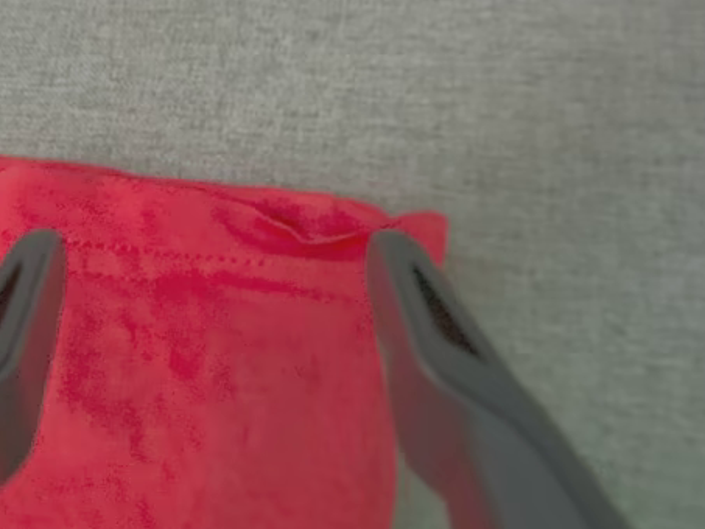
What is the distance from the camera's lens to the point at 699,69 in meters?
0.153

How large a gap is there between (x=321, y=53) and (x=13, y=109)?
0.217 feet

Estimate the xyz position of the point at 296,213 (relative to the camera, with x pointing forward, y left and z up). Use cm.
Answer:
(14.3, 1.1, 1.0)

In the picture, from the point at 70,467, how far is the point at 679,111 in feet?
0.425

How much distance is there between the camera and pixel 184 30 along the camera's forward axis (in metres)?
0.154

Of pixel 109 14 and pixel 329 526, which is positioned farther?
pixel 109 14

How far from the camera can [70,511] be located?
0.133 m

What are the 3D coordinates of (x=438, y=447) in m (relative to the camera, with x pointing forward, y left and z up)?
(0.088, -0.009, -0.020)

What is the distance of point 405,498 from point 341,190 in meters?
0.056

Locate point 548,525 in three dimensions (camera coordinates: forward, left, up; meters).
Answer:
(0.073, -0.017, -0.023)

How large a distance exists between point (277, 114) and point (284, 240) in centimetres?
2.7

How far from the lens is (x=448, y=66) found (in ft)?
0.500

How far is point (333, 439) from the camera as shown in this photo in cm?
13.7

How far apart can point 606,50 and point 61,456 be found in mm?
128

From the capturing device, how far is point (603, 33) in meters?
0.155

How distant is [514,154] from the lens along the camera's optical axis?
0.487 ft

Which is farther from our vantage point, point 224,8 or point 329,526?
point 224,8

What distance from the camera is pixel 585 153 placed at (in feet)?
0.488

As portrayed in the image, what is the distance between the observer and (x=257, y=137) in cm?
14.9

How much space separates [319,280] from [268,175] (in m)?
0.023
